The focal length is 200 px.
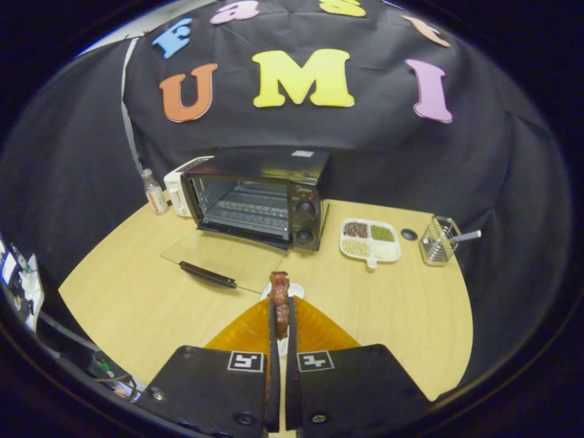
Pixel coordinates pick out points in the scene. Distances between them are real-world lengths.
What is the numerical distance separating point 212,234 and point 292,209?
26.8 cm

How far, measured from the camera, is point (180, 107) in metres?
0.611

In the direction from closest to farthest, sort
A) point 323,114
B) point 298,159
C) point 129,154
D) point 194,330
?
point 194,330, point 298,159, point 323,114, point 129,154

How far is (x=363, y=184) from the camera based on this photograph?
69.8cm

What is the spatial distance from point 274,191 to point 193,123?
1.695 ft

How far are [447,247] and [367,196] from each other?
1.312 ft

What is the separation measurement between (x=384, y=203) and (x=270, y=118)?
573 mm

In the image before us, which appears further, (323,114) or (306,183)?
(323,114)

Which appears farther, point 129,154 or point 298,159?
point 129,154

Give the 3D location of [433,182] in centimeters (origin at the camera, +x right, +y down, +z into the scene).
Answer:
(56.0, -16.7, 60.8)

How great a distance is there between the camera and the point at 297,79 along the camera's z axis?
0.513 metres

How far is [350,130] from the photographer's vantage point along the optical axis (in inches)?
23.24

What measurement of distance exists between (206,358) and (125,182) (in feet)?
3.770

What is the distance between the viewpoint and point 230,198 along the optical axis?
585 millimetres

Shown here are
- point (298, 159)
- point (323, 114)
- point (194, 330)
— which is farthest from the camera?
point (323, 114)

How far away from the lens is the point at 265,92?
560 mm

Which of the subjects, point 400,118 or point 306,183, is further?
point 400,118

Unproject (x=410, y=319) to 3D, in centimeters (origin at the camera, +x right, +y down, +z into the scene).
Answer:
(24.0, 22.9, 28.5)

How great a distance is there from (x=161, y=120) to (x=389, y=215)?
1068 mm

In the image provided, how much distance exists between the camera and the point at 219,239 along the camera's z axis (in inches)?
19.55

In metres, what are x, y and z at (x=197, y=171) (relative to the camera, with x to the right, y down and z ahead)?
(-0.229, -0.133, 0.426)

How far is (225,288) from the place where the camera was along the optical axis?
1.218ft

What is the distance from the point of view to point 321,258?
0.443 metres
